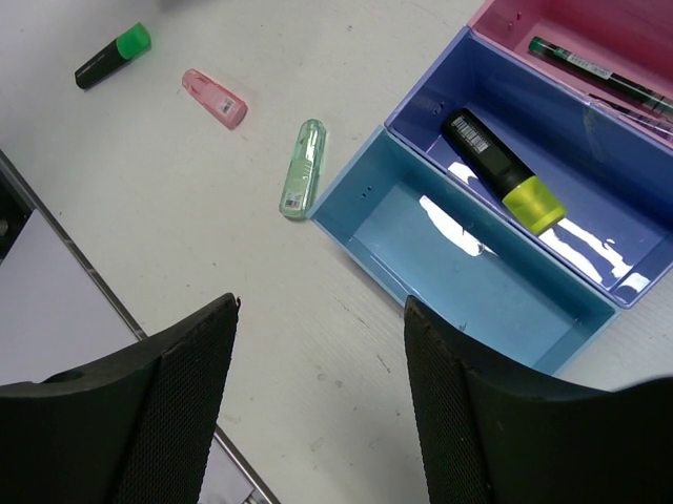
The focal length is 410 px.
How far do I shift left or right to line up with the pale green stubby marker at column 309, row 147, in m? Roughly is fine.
left: 0.02 m

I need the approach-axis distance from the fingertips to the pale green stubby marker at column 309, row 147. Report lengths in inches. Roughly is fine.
8 in

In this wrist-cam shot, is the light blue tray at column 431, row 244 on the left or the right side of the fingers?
right

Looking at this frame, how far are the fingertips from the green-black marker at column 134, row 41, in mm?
431 mm

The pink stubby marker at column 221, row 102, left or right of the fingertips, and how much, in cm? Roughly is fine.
left: 10 cm

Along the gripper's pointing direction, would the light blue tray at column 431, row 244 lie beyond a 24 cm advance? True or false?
false

